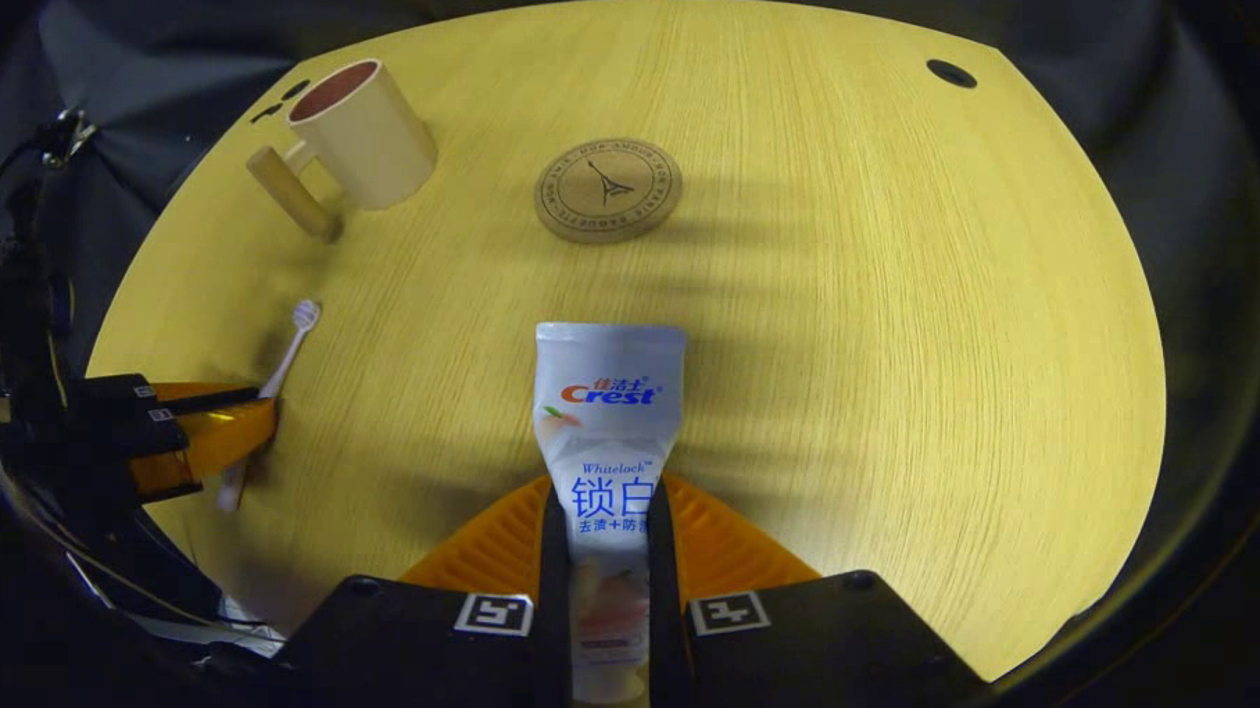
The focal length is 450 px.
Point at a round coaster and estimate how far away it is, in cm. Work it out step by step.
Location: (609, 183)
Opposite edges: (536, 190), (679, 190)
Span in pixels = 679 - 536 = 143 px
Physical span ≈ 9.6 cm
Distance from the camera = focal length * physical span / span in pixels = 450 * 9.6 / 143 = 30.2 cm
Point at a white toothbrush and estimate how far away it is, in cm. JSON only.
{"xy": [307, 308], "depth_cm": 27.2}
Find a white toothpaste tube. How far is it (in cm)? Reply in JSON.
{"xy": [609, 364], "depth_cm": 14.1}
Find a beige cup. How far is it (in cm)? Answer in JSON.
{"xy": [351, 118], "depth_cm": 24.2}
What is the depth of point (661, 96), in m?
0.336
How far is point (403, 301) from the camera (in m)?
0.268
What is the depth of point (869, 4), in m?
0.349
